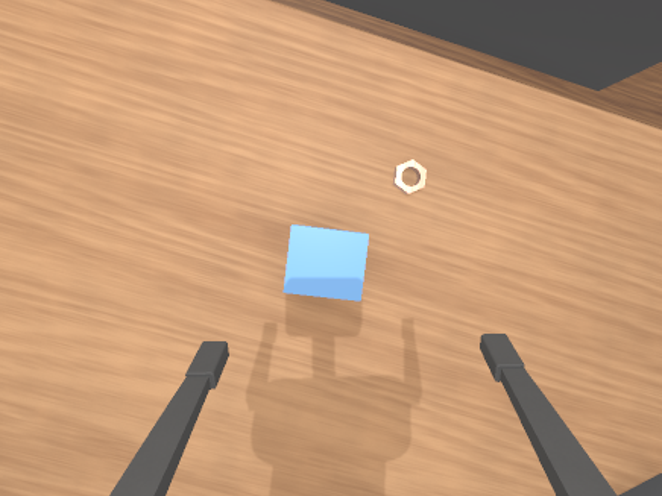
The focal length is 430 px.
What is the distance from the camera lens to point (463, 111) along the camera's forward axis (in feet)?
1.237

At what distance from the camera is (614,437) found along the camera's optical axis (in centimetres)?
40.0

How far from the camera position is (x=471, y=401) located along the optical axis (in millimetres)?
395

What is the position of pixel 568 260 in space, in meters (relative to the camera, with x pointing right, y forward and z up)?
(0.219, 0.388, -0.011)

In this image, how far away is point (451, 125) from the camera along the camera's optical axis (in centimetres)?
37.8

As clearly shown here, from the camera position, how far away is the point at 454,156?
1.246ft

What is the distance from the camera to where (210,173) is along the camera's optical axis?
0.377m

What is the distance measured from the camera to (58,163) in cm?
37.5

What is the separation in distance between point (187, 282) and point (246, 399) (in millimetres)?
116

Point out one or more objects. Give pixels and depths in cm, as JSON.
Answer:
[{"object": "block", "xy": [325, 263], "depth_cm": 35.3}, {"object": "nut", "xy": [416, 170], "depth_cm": 37.2}]

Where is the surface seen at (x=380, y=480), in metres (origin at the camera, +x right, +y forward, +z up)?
(0.046, 0.398, -0.211)

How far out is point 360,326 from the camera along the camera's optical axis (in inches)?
15.30
